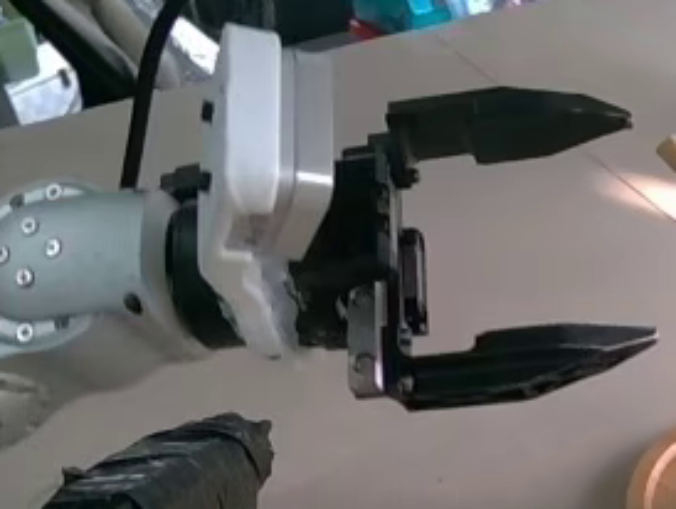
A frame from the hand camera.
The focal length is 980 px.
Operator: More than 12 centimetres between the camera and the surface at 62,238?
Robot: yes
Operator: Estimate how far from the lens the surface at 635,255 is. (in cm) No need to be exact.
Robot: 53 centimetres
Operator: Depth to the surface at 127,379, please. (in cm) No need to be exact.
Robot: 33 centimetres
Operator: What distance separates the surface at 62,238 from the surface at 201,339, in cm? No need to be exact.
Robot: 5 centimetres
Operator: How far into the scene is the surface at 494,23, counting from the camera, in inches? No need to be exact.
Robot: 34 inches
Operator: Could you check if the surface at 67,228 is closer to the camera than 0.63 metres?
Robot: yes
